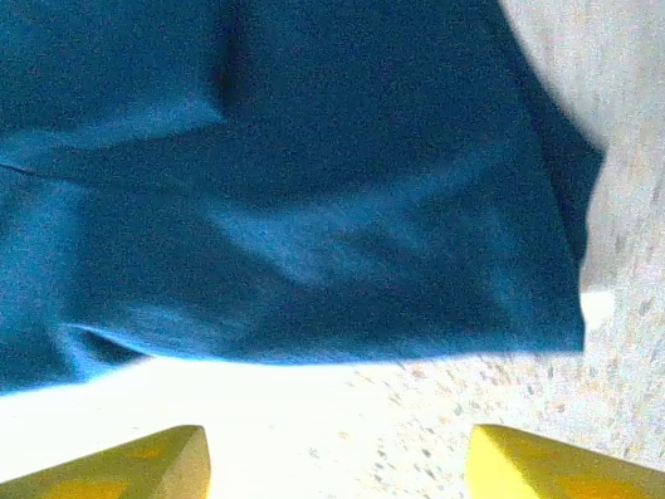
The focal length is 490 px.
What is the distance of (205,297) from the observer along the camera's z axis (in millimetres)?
177

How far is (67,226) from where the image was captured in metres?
0.182

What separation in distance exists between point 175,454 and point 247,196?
0.328 feet

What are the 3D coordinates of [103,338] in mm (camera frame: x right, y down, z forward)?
(-89, 35, 190)

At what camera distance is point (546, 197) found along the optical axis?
14.4 cm

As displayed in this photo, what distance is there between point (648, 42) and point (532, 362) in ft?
0.338

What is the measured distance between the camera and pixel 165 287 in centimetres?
18.0

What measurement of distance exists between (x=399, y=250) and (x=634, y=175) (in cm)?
7.2

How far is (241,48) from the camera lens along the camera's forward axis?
0.151 m

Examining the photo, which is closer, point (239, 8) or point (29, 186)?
point (239, 8)

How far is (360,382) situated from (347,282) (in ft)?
0.148

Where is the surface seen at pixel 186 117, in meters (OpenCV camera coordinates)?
(-0.048, -0.043, 0.161)

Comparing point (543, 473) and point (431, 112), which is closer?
point (543, 473)

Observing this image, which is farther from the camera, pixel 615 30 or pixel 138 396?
pixel 138 396

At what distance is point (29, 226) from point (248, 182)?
92 millimetres

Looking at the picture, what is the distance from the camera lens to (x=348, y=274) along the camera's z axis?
165 mm

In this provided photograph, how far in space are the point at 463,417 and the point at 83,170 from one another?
16.5 cm

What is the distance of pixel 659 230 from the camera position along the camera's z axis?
148 millimetres

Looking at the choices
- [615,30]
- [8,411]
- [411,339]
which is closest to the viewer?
[615,30]

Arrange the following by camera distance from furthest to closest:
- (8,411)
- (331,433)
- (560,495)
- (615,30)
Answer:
(8,411), (331,433), (615,30), (560,495)

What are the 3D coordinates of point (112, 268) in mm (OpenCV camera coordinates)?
(-82, 7, 182)

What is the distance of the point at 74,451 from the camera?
232 mm

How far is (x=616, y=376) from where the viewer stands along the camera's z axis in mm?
165
